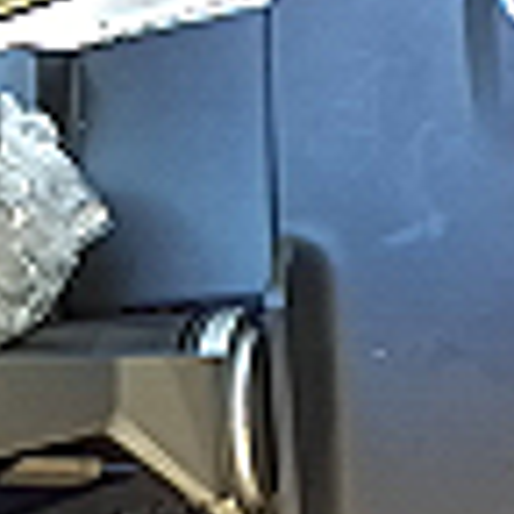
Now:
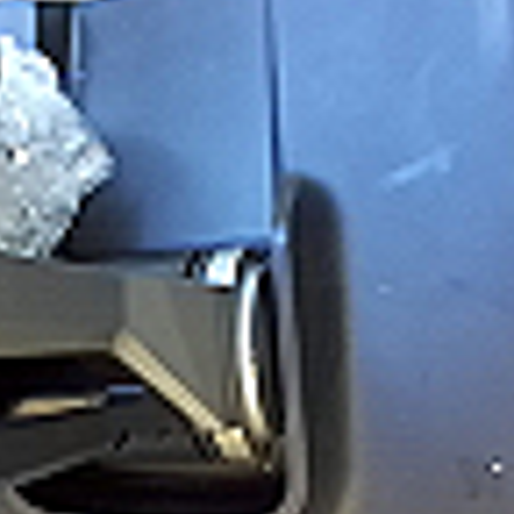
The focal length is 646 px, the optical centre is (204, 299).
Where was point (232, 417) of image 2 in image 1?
[224, 488]
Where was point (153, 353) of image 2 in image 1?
[145, 432]
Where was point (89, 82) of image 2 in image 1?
[89, 131]
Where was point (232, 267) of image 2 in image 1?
[225, 338]
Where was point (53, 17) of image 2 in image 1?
[53, 67]
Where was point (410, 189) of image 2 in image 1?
[407, 253]
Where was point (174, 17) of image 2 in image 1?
[175, 76]
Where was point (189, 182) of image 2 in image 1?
[189, 239]
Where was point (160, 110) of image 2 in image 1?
[161, 167]
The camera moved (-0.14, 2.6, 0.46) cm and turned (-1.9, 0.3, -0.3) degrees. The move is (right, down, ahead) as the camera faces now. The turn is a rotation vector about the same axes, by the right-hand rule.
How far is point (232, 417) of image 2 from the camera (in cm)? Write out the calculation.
In image 1: (224, 488)
Lens distortion: small
With the camera's turn undone = (224, 488) rotated by (1.9, -0.3, 0.3) degrees = (220, 465)
Parallax in y = 465 - 417 = 48 px
Pixels from centre = 465 - 299 = 166 px
Depth = (focal length * move down - pixels from centre * move ahead) / parallax = (646 * 2.6 - 166 * 0.46) / 48 = (1679.6 - 76.36) / 48 = 1603.24 / 48 = 33.4 cm
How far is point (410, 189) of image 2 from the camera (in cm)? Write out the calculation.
In image 1: (407, 253)
Lens distortion: small
With the camera's turn undone = (407, 253) rotated by (1.9, -0.3, 0.3) degrees = (404, 233)
Parallax in y = 233 - 189 = 44 px
Pixels from centre = 233 - 299 = -66 px
Depth = (focal length * move down - pixels from centre * move ahead) / parallax = (646 * 2.6 - (-66) * 0.46) / 44 = (1679.6 - (-30.36)) / 44 = 1709.96 / 44 = 38.9 cm
